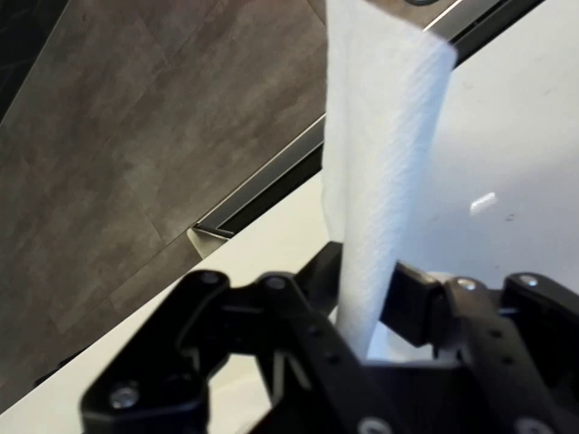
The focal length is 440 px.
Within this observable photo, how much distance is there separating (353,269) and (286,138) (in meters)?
1.137

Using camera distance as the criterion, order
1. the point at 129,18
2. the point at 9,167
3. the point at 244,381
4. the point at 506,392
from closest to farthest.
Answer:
the point at 506,392
the point at 244,381
the point at 129,18
the point at 9,167

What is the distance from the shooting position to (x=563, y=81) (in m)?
0.246

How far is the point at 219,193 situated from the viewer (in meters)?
1.403

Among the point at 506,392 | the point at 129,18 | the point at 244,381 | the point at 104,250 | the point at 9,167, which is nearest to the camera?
the point at 506,392

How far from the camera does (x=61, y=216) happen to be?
5.891 feet

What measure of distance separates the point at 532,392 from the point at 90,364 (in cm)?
53.2

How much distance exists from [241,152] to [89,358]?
35.64 inches

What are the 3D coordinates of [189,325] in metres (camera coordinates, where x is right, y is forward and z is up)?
(-0.024, 0.105, -0.026)

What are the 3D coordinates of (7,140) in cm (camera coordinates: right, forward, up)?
(-122.2, 184.9, 33.4)

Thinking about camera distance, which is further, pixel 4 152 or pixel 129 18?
pixel 4 152

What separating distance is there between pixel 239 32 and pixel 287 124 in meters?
0.294

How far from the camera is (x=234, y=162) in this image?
1354 mm

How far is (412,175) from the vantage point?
13.5cm

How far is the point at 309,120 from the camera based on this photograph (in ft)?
3.990

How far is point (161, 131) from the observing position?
1.451 meters

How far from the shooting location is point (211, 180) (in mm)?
1406

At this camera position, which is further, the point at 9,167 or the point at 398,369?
the point at 9,167

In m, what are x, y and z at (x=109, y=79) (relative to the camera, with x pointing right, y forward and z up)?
(-0.627, 1.506, 0.480)

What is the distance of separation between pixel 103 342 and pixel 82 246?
1.440 m

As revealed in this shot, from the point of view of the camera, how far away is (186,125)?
55.12 inches

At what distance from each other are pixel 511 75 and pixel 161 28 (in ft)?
4.346

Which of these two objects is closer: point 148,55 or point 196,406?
point 196,406
